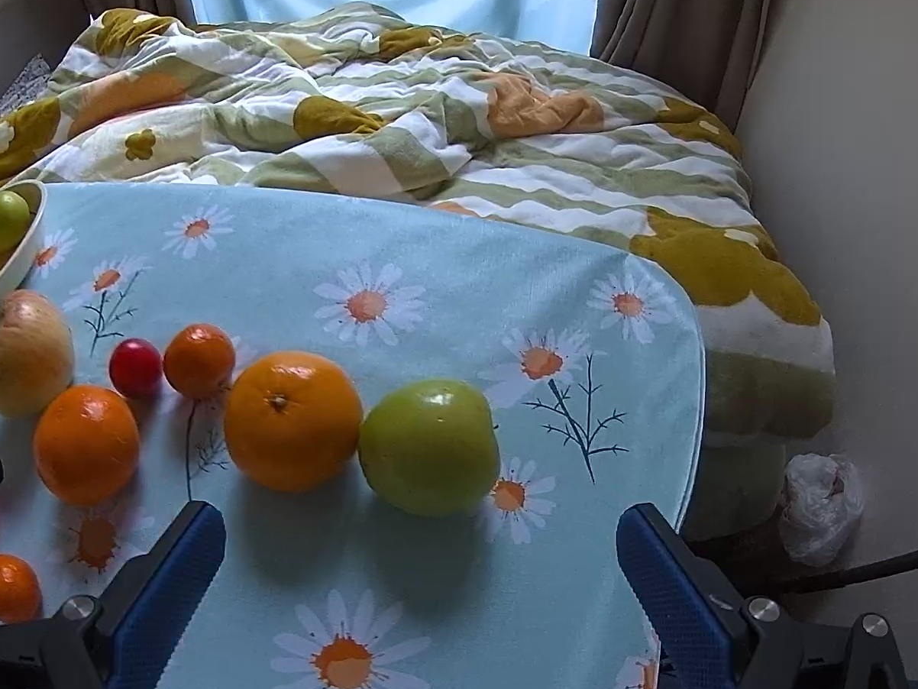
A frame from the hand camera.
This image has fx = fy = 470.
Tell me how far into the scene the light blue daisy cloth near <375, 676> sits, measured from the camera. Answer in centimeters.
15.8 centimeters from the camera.
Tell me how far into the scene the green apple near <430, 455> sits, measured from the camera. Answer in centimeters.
16.2 centimeters from the camera.
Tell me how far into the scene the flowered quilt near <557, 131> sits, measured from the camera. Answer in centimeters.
69.1 centimeters from the camera.
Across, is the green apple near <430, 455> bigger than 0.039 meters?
Yes.
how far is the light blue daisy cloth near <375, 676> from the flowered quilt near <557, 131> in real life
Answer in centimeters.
~79.4 centimeters
